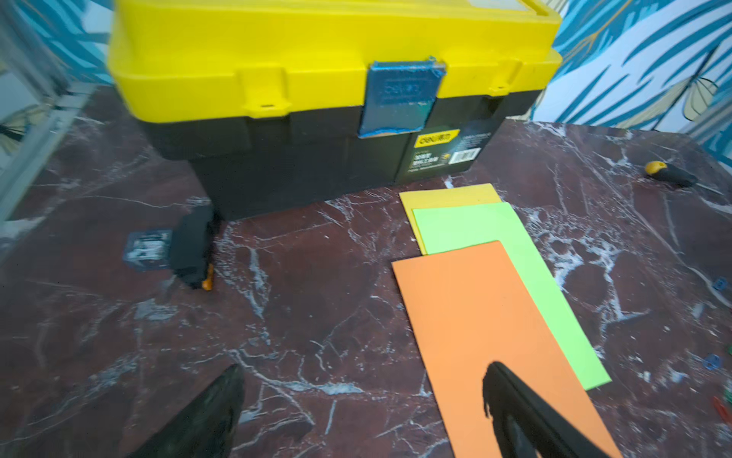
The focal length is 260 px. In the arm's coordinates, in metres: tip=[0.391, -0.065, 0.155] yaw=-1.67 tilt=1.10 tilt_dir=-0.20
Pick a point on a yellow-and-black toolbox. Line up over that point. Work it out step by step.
Yellow-and-black toolbox: pixel (316, 78)
Where the gripper would land: (330, 399)
Gap right in the image ≈ -0.035 m
Gap up in the image ≈ 0.154 m
Image right, in the arm's axes = (cos(yaw), sin(yaw)) = (cos(-1.67), sin(-1.67)) = (-0.099, -0.995)
Image up, in the arm's axes = (-sin(yaw), cos(yaw)) = (0.995, -0.099)
Move = gap right * image right + gap up * image up = -0.035 * (-0.099, -0.995) + 0.154 * (0.995, -0.099) = (0.157, 0.020) m
Goal = tip + move = (0.391, -0.065) + (0.157, 0.020) = (0.548, -0.045) m
Length of the move = sqrt(0.157^2 + 0.020^2) = 0.158 m
Lined up before moving (within 0.02 m)? 0.158 >= 0.02, so no
